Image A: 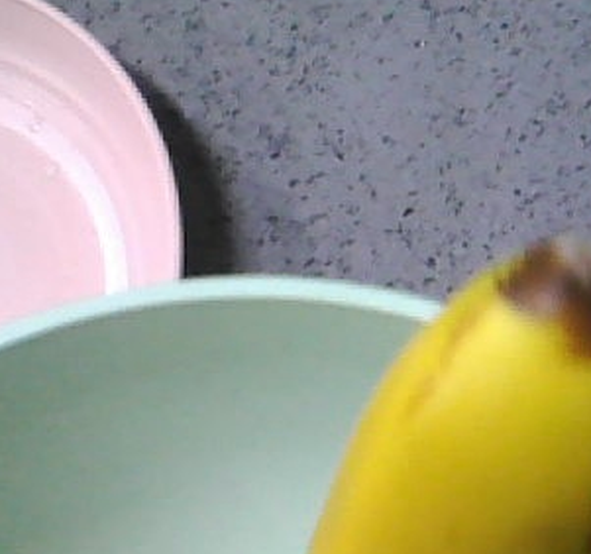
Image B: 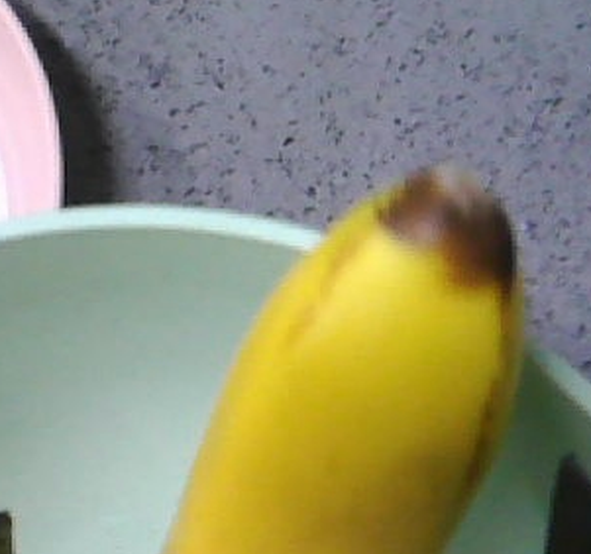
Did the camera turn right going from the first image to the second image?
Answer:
yes
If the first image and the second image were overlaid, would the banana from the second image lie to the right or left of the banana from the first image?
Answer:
left
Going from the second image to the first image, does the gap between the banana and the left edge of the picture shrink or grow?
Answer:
grow
